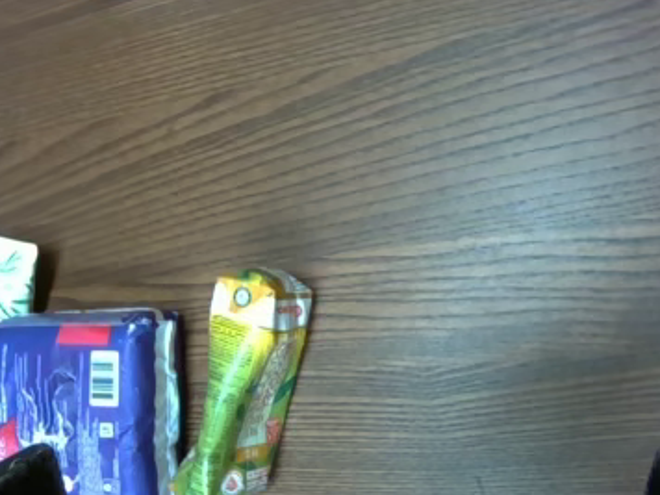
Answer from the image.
The photo places the surface at (503, 47) at a depth of 35.4 centimetres.
The photo places the surface at (523, 201) at a depth of 34.5 centimetres.
The photo places the surface at (406, 69) at a depth of 37.3 centimetres.
The photo places the surface at (508, 245) at a depth of 34.6 centimetres.
